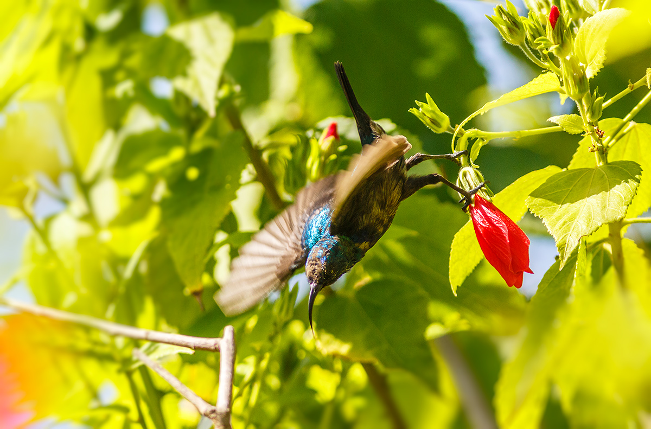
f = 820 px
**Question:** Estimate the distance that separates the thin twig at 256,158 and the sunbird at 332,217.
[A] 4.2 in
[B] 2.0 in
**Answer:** A

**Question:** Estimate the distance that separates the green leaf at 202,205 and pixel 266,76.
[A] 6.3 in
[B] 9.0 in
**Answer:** A

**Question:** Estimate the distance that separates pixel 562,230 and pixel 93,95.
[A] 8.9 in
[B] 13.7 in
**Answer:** B

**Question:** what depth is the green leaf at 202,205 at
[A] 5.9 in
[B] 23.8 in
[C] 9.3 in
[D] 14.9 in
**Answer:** D

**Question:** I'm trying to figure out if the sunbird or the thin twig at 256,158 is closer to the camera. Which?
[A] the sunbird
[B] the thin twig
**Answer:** A

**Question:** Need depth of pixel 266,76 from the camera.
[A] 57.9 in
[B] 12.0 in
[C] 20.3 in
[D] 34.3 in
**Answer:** C

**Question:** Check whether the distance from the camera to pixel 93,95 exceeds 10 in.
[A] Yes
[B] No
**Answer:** A

